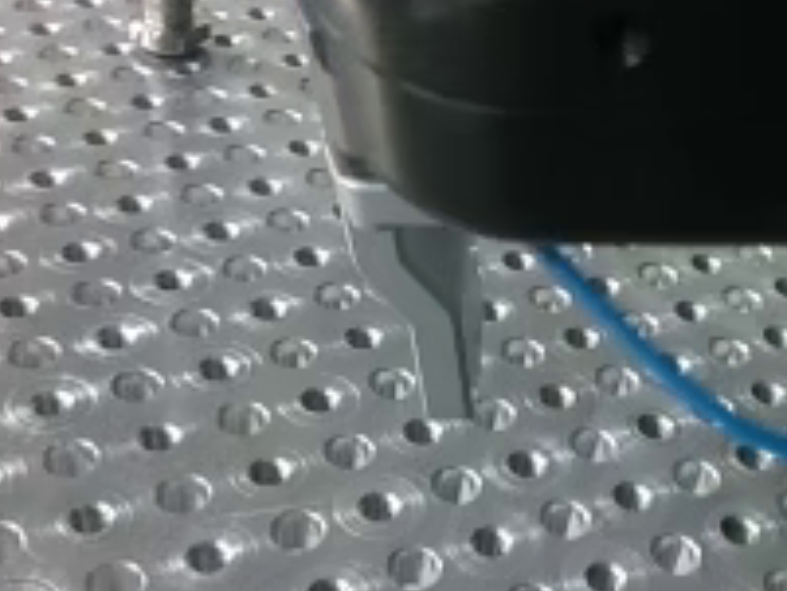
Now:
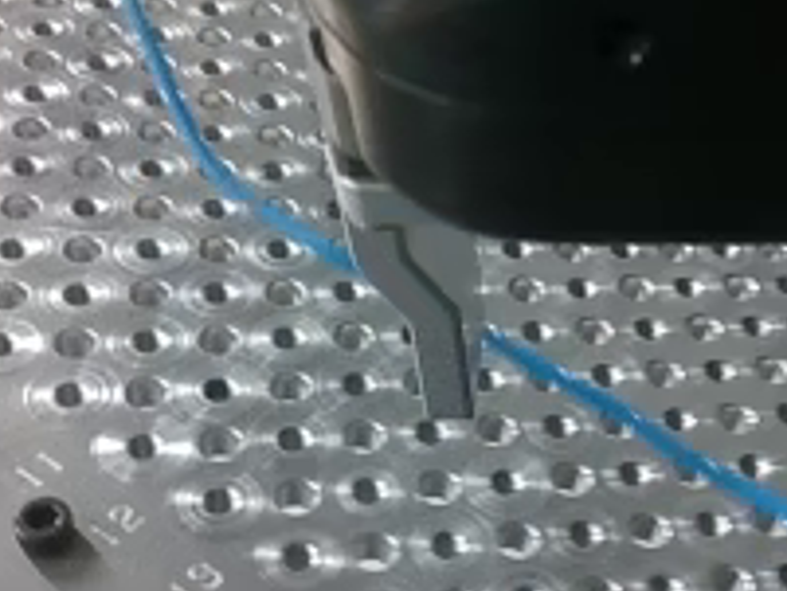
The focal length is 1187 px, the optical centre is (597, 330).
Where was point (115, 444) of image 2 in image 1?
out of view
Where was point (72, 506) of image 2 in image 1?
out of view
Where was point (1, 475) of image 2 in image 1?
out of view
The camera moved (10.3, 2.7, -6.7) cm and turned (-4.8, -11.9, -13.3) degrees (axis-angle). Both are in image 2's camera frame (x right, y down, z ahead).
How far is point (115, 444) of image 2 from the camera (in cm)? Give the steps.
Match in image 1: out of view, so can't triangulate
Depth ≈ 23.6 cm
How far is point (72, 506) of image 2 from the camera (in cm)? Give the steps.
Match in image 1: out of view, so can't triangulate
Depth ≈ 22.5 cm
